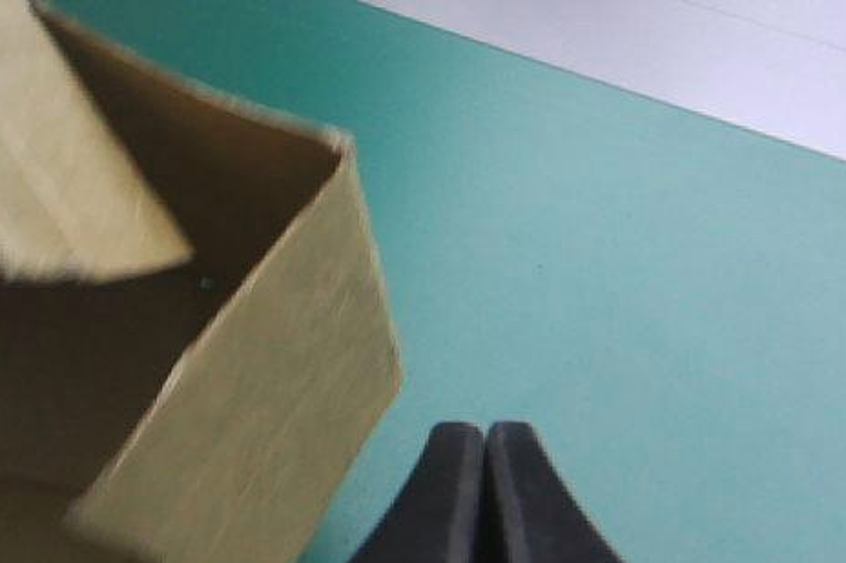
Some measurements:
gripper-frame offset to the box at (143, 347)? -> Left 17.2cm, then down 13.9cm, then forward 31.5cm
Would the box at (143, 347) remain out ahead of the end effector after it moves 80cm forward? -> Nope
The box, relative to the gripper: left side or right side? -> Left
